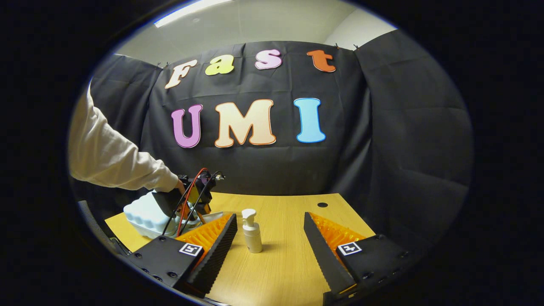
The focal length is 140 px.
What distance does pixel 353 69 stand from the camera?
67.2 cm

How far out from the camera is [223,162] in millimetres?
799

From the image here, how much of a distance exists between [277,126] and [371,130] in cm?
62.1

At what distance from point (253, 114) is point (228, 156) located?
0.328 metres

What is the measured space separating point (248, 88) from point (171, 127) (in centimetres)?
65.5

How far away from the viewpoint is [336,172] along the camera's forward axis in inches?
30.57

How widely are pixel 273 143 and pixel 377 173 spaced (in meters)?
0.710

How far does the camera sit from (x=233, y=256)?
306 millimetres

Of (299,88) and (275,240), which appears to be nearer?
(275,240)

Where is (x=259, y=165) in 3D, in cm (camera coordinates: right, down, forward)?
(-7.3, 5.9, 78.7)

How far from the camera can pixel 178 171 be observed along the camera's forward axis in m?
0.826

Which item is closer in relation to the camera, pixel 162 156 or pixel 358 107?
pixel 358 107

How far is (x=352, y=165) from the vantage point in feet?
2.499

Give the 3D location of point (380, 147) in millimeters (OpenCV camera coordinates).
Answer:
(665, -65, 646)

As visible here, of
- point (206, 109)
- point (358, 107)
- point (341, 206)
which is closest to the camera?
point (341, 206)

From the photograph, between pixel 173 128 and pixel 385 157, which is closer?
pixel 385 157

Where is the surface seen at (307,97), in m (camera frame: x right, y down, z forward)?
(0.217, -0.419, 0.760)

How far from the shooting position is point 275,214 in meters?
0.580

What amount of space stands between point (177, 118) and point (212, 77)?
1.430 ft

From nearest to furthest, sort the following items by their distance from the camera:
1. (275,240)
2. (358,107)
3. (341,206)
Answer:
(275,240)
(341,206)
(358,107)

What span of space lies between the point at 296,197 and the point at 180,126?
3.099ft

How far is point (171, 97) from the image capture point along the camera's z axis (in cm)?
80.2

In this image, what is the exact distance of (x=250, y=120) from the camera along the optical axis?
78.3cm
